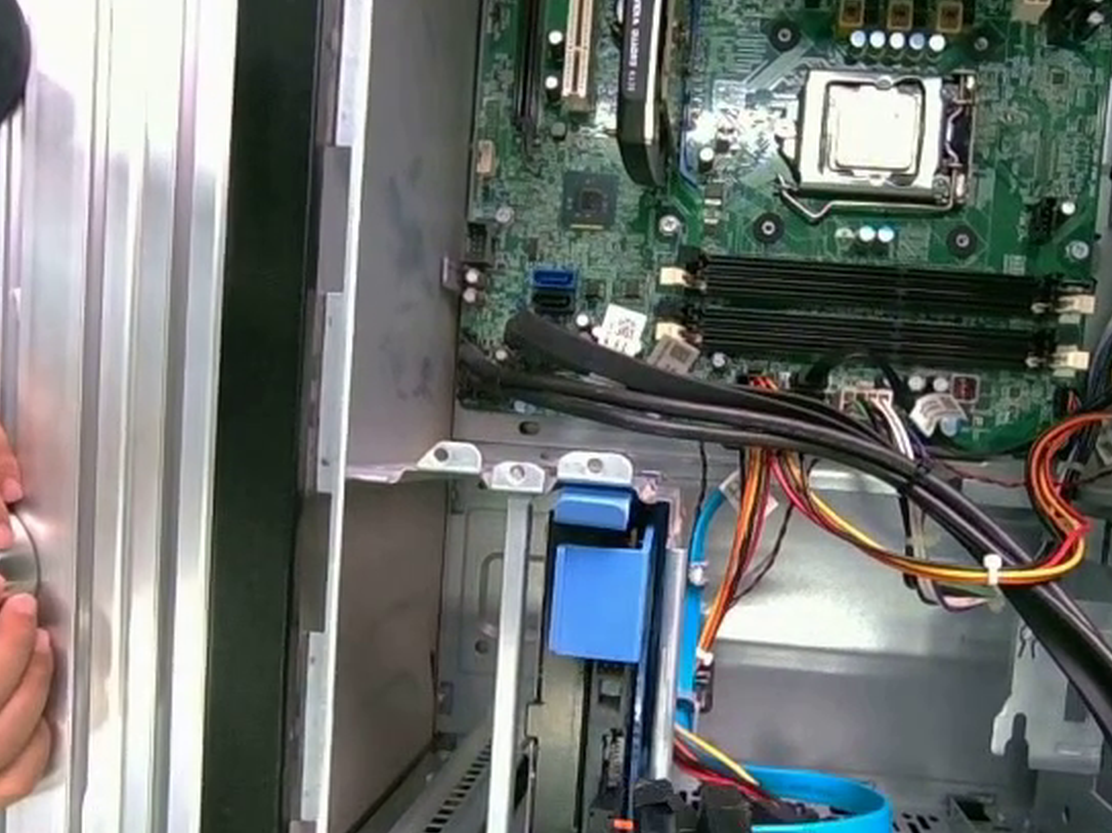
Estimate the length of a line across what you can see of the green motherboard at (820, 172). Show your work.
Real size ≈ 24.6 cm
Opposite edges: (472, 172), (1100, 172)
Size in pixels = 1100 - 472 = 628 px
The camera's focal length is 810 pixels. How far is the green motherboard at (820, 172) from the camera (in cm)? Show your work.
Depth = focal length * real size / size in pixels = 810 * 24.6 / 628 = 31.7 cm
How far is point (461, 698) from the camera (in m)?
0.35
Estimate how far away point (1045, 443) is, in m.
0.29
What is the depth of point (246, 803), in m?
0.18
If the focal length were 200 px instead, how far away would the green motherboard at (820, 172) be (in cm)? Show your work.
Depth = focal length * real size / size in pixels = 200 * 24.6 / 628 = 7.8 cm
